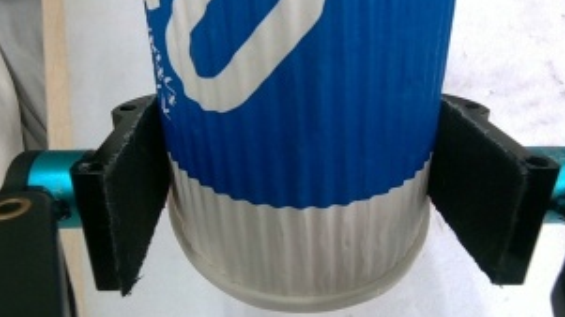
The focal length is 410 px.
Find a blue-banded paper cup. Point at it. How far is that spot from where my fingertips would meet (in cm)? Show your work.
Where the fingertips would meet: at (295, 174), depth ~ 11.2 cm
Blue-banded paper cup: at (299, 8), depth ~ 6.9 cm
Forward = object depth - fingertip depth = 6.9 - 11.2 = -4.3 cm
Right of the fingertips ~ -0.3 cm
Down from the fingertips ~ -3.1 cm
Straight-line distance = sqrt(forward**2 + right**2 + down**2) = sqrt((-4.3)**2 + (-0.3)**2 + (-3.1)**2) = 5.3 cm
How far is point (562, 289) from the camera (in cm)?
7.5
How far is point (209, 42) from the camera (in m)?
0.075
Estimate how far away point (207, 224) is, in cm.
9.3
